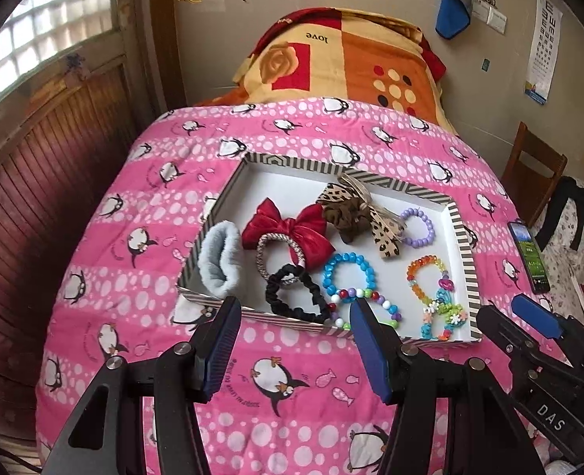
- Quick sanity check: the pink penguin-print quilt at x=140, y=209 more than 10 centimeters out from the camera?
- Yes
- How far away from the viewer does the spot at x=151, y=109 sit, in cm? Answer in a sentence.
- The estimated depth of the spot at x=151, y=109 from the camera is 57.6 centimeters.
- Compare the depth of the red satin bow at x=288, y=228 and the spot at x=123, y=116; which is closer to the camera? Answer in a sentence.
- Comparing the red satin bow at x=288, y=228 with the spot at x=123, y=116, the nearer to the camera is the red satin bow at x=288, y=228.
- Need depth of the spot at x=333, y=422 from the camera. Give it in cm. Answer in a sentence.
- Relative to the camera, the spot at x=333, y=422 sits at a depth of 17.5 centimeters.
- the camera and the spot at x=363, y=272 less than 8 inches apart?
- No
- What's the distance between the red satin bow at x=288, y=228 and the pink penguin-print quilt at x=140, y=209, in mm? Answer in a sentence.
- Measured in 3D, the distance from the red satin bow at x=288, y=228 to the pink penguin-print quilt at x=140, y=209 is 224 millimeters.
